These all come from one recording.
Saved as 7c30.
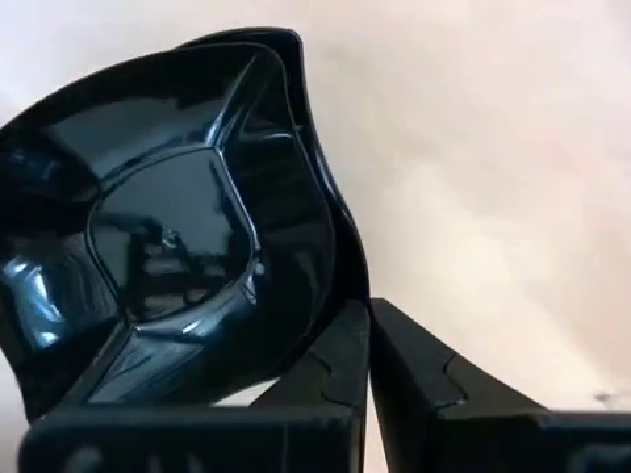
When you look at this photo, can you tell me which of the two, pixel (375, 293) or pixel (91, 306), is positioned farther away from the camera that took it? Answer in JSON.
{"value": "pixel (375, 293)"}

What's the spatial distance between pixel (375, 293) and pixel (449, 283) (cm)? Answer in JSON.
{"value_cm": 3.2}

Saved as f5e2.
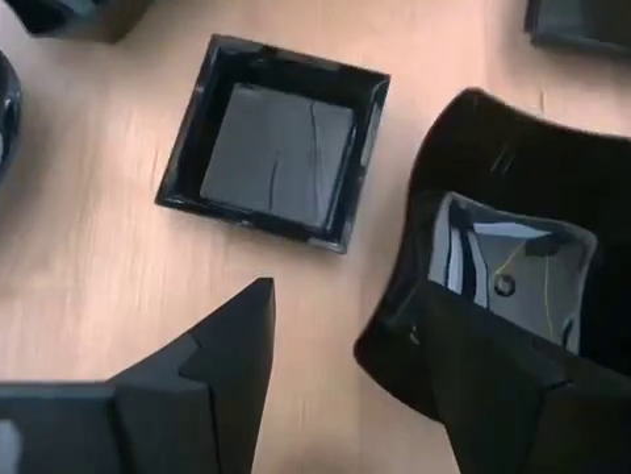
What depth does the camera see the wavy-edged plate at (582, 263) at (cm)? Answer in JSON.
{"value_cm": 13.8}

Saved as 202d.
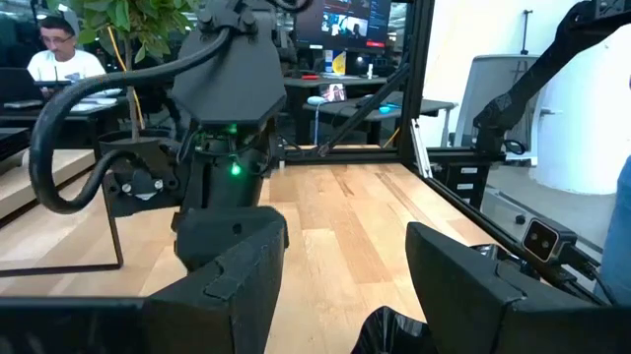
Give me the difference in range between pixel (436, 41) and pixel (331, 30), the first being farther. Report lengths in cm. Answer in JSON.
{"value_cm": 122.5}

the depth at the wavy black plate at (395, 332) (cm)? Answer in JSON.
{"value_cm": 26.3}

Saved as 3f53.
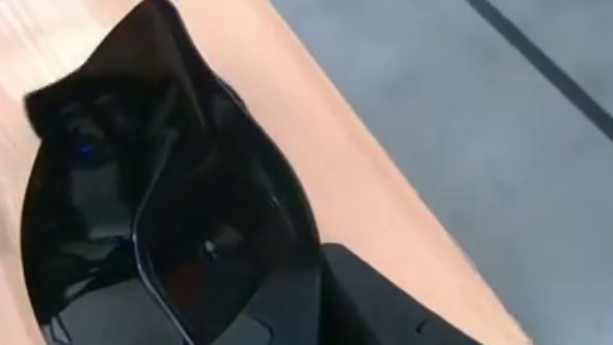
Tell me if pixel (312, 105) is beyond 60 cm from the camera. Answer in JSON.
{"value": false}

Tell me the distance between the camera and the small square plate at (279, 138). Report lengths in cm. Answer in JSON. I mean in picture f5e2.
{"value_cm": 15.0}

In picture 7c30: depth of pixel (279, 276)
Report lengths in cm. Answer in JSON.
{"value_cm": 12.1}

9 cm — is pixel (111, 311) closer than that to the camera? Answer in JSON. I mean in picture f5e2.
{"value": false}

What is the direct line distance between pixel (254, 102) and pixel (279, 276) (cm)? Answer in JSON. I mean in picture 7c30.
{"value_cm": 4.9}

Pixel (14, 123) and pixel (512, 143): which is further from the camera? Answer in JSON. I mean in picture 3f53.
{"value": "pixel (512, 143)"}

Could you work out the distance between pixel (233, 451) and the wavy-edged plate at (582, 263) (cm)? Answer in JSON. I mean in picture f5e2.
{"value_cm": 12.2}

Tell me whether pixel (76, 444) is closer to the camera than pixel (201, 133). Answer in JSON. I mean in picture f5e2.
{"value": true}

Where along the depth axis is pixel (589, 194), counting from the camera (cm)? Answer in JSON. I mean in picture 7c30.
{"value_cm": 17.9}

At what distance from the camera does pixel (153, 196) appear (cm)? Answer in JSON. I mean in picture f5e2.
{"value_cm": 15.2}

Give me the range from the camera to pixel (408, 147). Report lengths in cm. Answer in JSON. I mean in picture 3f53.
{"value_cm": 158.4}

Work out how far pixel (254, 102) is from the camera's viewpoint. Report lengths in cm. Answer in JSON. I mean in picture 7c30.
{"value_cm": 11.9}

